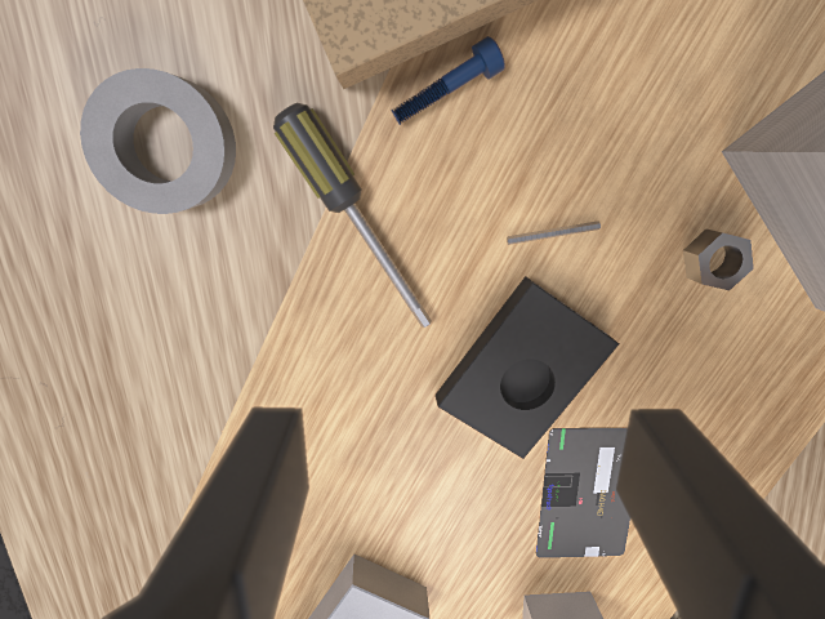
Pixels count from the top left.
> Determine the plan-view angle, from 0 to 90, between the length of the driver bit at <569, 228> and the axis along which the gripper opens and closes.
9°
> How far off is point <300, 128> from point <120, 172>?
0.077 meters
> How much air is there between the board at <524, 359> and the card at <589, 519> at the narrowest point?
0.010 meters
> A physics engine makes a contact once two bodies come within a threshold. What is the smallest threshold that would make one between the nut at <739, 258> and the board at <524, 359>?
0.048 meters
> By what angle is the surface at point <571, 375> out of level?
0°
